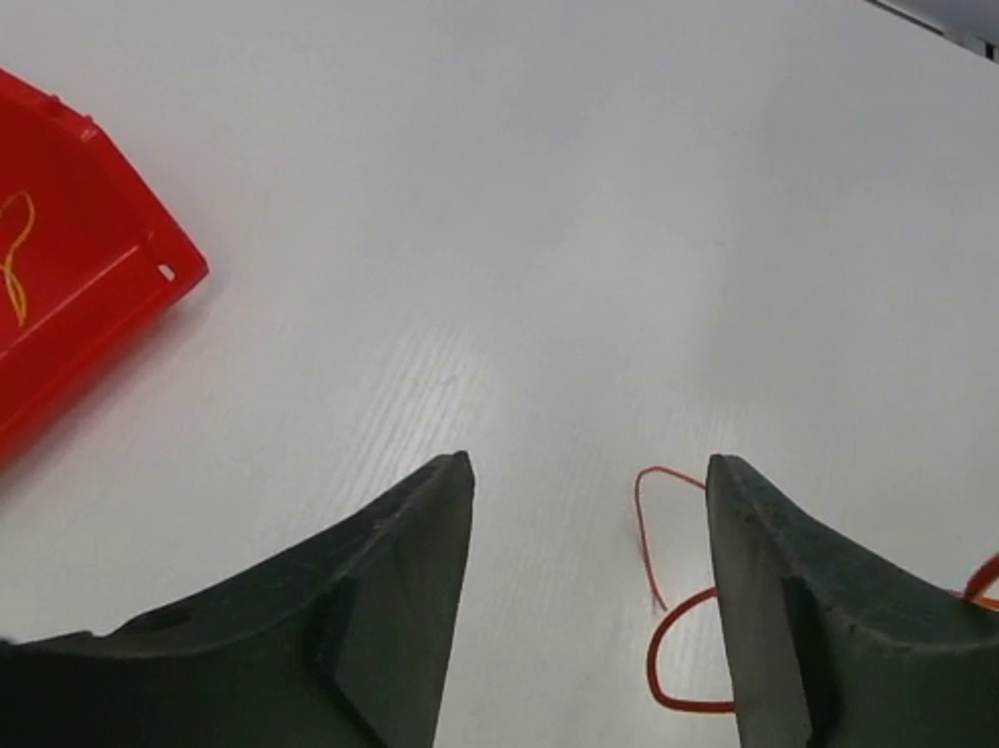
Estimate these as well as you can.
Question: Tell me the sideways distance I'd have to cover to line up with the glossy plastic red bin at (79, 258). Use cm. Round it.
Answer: Just about 22 centimetres left.

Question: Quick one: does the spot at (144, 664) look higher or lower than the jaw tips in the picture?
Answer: The spot at (144, 664) is lower in the picture.

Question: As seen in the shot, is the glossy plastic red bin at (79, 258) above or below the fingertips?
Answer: In the shot, the glossy plastic red bin at (79, 258) is above the fingertips.

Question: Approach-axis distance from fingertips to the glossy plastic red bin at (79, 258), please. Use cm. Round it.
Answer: 16 centimetres in the pointing direction.

